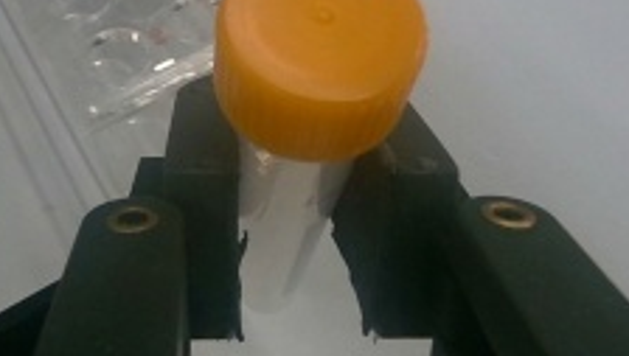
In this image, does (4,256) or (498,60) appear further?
(498,60)

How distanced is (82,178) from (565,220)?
164mm

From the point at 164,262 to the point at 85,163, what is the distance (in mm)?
158

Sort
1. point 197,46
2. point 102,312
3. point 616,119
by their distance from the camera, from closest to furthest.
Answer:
1. point 102,312
2. point 197,46
3. point 616,119

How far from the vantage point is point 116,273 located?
63mm

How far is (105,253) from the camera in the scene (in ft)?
0.214

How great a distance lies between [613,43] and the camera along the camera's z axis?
0.255 m

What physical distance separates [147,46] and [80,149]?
78 millimetres

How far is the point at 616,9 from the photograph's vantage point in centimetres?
26.4

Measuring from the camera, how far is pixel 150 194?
80 millimetres

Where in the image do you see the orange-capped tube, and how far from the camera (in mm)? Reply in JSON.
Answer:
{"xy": [315, 54], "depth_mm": 65}

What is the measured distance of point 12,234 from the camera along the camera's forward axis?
0.194m

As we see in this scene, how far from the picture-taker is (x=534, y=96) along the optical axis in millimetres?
239

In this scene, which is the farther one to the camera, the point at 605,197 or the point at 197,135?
the point at 605,197

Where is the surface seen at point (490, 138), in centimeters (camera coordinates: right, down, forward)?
(6.2, -1.5, 22.9)

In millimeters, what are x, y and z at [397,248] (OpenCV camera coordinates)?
(10, 9, 81)

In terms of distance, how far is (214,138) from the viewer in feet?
0.270

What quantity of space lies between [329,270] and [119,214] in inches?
5.23
